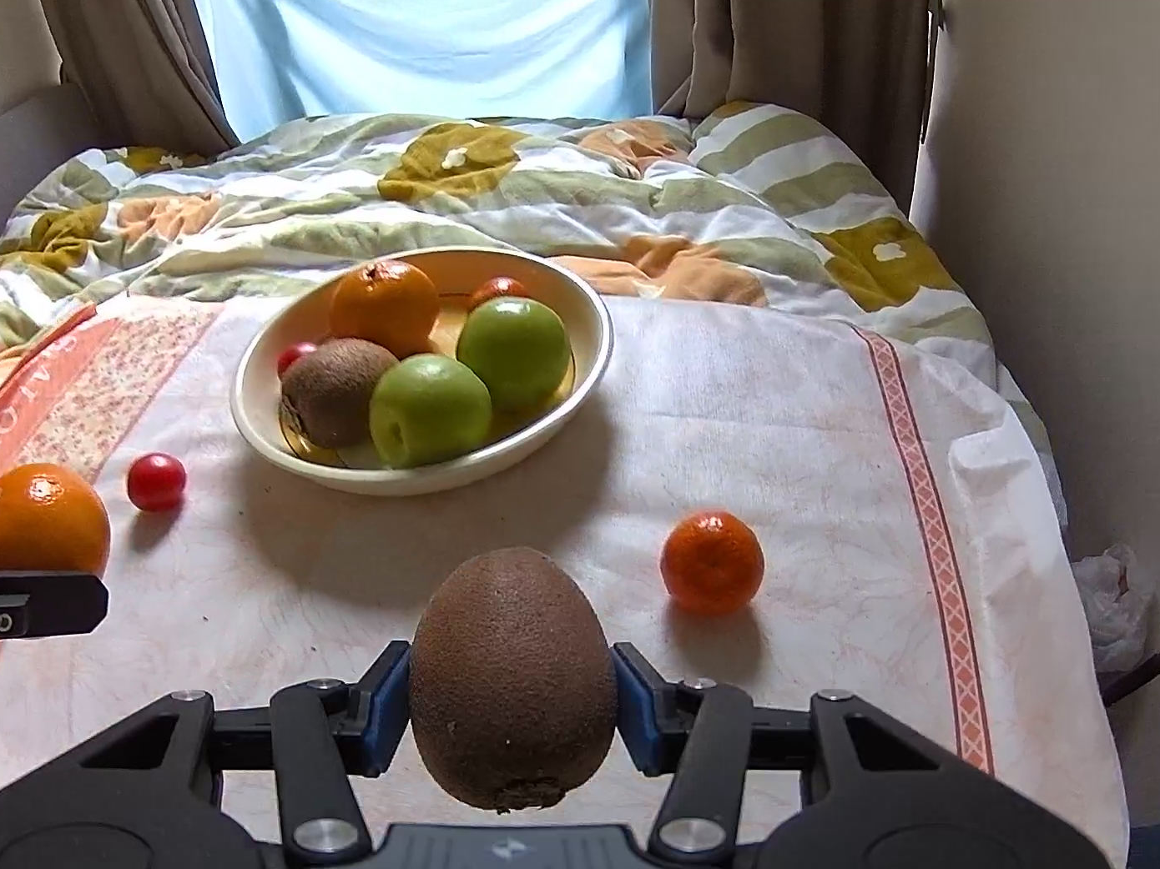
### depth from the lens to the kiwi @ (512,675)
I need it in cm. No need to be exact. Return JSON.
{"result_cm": 11}

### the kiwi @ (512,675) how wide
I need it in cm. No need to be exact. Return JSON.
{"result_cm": 4}

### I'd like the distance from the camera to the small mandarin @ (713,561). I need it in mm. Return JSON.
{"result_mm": 220}

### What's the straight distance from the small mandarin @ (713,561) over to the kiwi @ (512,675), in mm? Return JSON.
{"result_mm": 133}

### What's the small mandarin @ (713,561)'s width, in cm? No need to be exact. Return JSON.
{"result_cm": 4}

